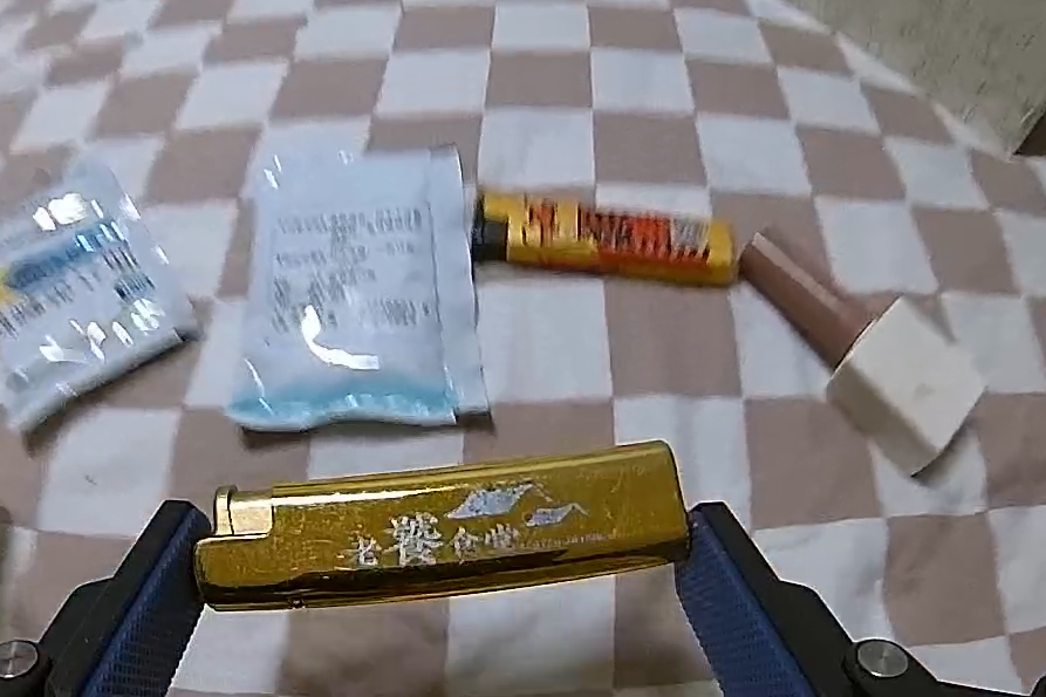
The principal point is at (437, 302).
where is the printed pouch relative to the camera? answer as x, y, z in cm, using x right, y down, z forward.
[-2.4, -0.9, 20.5]
